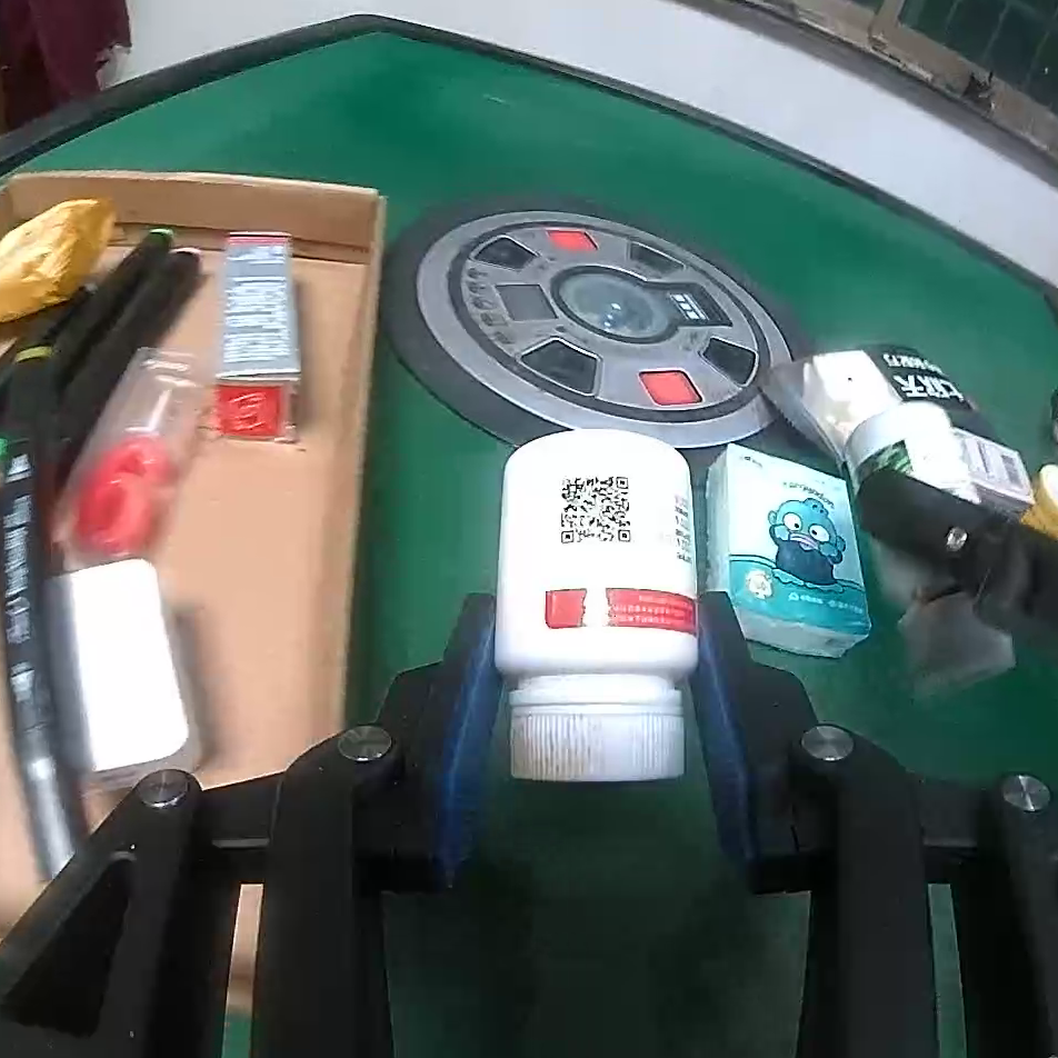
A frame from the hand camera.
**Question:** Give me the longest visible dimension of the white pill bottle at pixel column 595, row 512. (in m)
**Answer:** 0.056 meters

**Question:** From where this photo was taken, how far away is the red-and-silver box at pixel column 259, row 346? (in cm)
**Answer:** 19.8 centimeters

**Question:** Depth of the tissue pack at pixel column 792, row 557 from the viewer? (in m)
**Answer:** 0.216 meters

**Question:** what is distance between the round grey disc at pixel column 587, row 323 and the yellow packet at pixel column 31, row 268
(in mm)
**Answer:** 239 millimeters

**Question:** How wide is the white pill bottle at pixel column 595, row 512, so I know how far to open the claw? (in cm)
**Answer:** 3.1 centimeters

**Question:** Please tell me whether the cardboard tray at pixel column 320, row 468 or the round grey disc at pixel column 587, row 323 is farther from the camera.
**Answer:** The round grey disc

